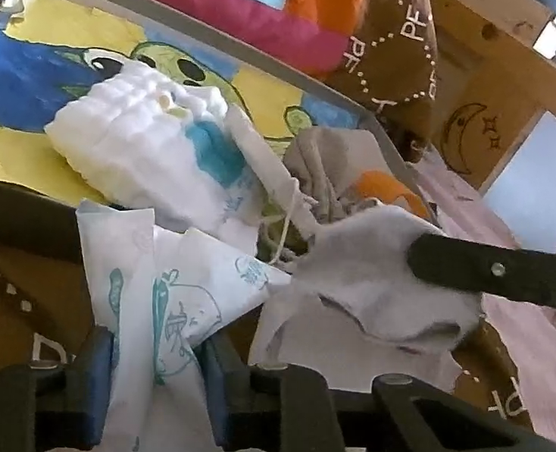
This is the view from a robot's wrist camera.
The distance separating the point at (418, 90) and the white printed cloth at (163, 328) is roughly 45.4 centimeters.
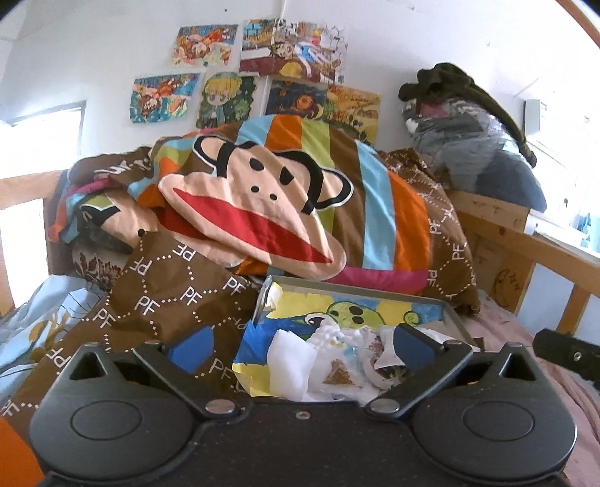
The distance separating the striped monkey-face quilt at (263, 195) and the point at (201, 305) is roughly 21.9 centimeters.
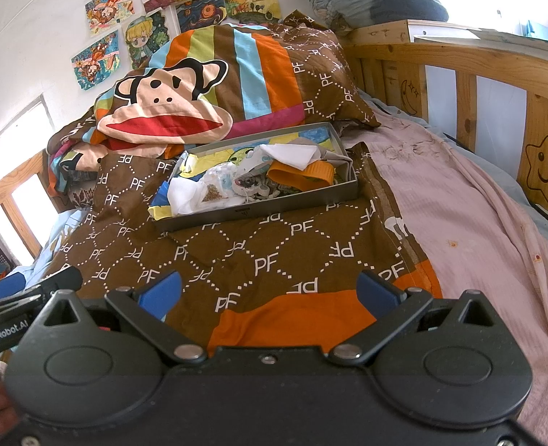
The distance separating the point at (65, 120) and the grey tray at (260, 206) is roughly 178.5 centimeters.
